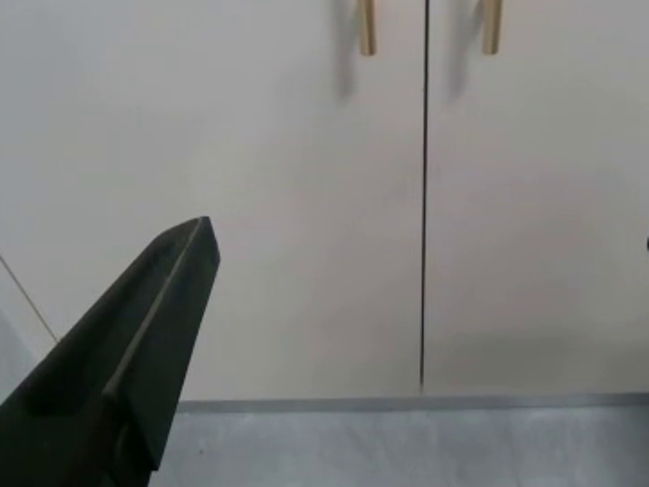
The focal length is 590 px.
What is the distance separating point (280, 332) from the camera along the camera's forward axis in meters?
0.61

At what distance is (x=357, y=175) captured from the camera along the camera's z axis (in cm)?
46.7

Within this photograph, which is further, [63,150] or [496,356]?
[496,356]

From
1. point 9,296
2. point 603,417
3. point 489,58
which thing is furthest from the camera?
point 603,417

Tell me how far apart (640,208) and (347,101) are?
261 millimetres

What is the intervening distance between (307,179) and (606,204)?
24.7 cm

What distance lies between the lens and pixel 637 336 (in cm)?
57.9

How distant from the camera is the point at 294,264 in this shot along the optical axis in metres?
0.54

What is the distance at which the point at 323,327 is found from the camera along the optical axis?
23.58 inches

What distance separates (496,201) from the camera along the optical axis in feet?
1.55

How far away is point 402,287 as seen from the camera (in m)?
0.55

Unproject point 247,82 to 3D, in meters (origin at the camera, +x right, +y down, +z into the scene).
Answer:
(-0.052, -0.112, 0.420)

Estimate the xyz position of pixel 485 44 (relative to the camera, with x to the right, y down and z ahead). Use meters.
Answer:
(0.106, -0.130, 0.378)

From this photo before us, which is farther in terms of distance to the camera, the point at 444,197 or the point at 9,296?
the point at 9,296

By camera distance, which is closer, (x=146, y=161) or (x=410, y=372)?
(x=146, y=161)

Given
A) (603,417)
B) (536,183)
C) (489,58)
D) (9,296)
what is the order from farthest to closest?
(603,417) → (9,296) → (536,183) → (489,58)

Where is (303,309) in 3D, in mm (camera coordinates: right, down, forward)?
(-19, 65, 583)

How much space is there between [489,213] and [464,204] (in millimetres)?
24

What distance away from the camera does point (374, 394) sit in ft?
2.23

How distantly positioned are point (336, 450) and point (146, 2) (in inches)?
23.10

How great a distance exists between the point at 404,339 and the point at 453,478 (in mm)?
245

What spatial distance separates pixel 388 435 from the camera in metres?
0.78

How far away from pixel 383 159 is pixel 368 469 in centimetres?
46.4
